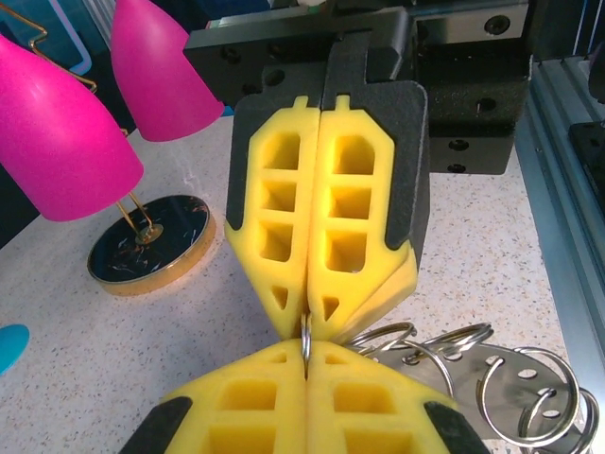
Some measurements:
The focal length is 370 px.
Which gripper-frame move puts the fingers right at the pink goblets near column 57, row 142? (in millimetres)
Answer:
left: 164 millimeters, then up: 14 millimeters, then forward: 166 millimeters
